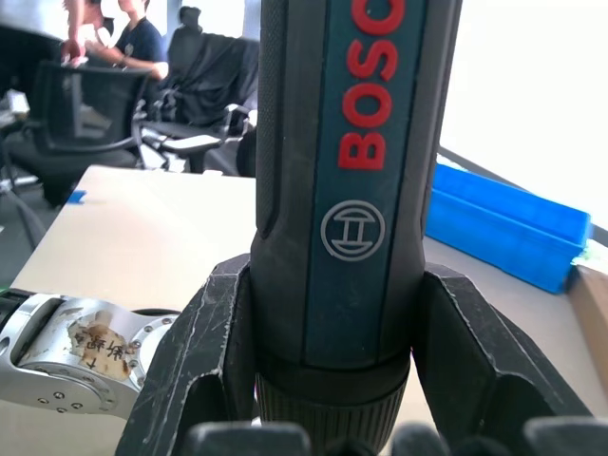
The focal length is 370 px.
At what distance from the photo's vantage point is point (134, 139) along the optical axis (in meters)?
1.718

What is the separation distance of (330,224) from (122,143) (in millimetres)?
1825

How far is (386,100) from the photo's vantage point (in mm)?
61

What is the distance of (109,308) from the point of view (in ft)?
0.711

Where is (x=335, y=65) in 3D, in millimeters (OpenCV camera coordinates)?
(5, -25, 59)

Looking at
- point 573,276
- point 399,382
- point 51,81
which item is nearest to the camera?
point 399,382

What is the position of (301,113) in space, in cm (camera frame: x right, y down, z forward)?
(0.0, -1.8, 6.2)

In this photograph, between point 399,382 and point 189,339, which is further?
point 399,382

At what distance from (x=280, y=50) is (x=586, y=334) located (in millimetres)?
532

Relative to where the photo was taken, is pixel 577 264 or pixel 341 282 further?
pixel 577 264

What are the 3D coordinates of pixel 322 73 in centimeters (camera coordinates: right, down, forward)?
(0.3, -2.4, 6.0)

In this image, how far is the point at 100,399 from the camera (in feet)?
0.641

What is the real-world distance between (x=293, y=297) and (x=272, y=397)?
0.092 feet

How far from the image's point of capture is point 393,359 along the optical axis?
80 millimetres

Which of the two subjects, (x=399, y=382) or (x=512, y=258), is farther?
(x=512, y=258)

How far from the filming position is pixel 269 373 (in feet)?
0.268

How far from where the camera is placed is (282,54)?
6.1cm

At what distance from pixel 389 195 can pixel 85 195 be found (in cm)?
59.8

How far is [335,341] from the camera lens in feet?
0.243

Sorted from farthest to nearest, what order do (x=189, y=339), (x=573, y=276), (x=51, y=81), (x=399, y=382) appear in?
(x=51, y=81) → (x=573, y=276) → (x=399, y=382) → (x=189, y=339)

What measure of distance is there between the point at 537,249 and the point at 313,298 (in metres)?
0.546

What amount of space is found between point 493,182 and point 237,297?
0.701 metres

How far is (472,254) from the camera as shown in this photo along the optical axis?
560 millimetres
